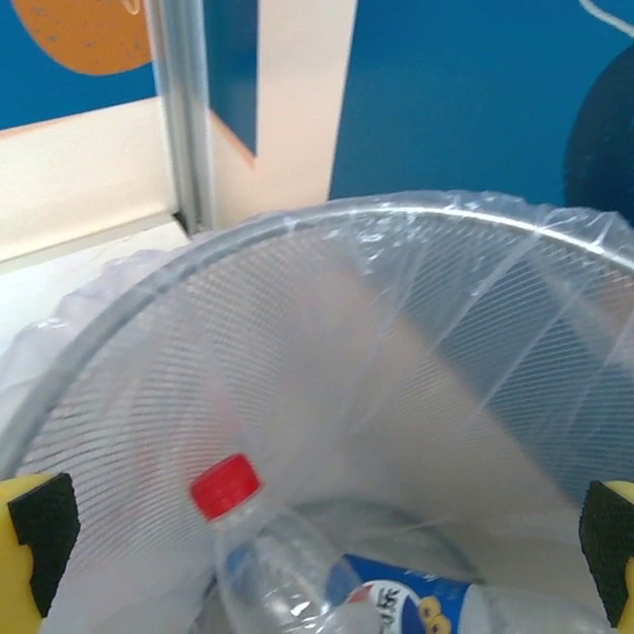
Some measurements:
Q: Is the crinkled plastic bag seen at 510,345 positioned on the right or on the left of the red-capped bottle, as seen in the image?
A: right
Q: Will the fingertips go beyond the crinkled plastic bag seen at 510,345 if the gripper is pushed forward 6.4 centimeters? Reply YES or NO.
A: NO
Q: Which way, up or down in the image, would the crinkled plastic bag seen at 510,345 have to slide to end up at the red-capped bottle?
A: down
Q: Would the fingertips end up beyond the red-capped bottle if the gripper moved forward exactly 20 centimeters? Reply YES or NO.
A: YES
